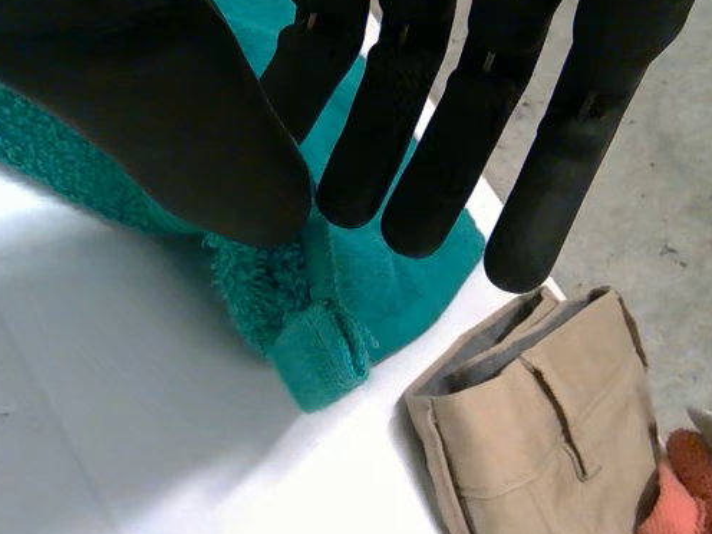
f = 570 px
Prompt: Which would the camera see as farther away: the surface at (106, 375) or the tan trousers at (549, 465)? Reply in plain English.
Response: The tan trousers at (549, 465) is deeper.

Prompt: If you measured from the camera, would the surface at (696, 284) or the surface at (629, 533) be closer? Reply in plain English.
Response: The closer one is the surface at (629, 533).

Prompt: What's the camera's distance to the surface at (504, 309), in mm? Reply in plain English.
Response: Somewhere near 373 millimeters.

